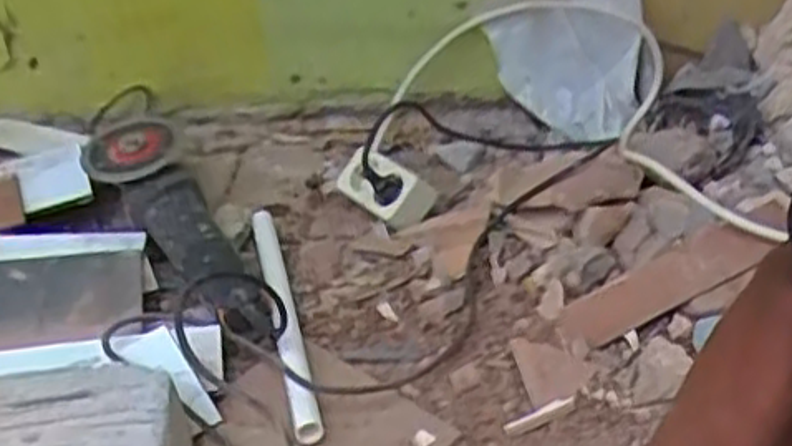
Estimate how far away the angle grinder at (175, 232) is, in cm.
92.6
